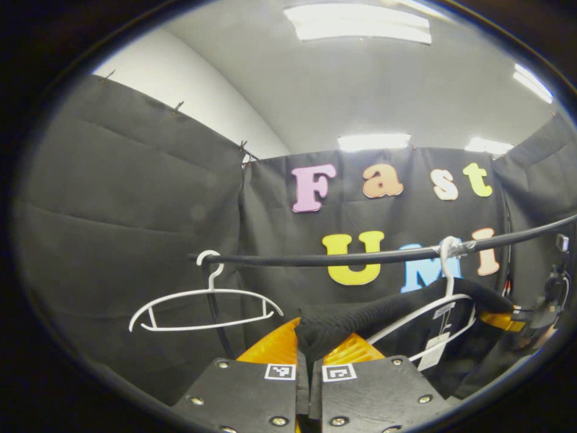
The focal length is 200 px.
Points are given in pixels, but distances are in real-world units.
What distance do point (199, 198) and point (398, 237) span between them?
1.089 metres

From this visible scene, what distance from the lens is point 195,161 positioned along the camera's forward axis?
3.199ft

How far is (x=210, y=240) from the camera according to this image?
3.161 ft

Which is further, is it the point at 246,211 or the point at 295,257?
the point at 246,211

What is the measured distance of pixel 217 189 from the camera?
111.2 cm

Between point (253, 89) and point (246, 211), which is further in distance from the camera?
point (253, 89)

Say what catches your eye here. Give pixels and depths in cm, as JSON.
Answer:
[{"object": "black rail", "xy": [381, 258], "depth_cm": 22.2}]

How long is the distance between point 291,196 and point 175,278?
834mm

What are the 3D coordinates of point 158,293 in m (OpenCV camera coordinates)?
(-0.559, 0.356, 0.607)

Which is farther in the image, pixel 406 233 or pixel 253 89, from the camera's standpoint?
pixel 253 89

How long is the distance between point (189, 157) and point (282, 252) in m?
0.808

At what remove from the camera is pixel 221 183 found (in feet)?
3.791

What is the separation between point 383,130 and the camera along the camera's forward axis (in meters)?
2.432

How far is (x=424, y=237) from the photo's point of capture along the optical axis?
830mm

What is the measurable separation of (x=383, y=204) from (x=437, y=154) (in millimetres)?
614

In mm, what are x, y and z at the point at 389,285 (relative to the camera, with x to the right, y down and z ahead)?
(483, 389, 786)

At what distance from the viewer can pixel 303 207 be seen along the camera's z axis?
113.1cm

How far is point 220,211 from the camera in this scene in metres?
1.092
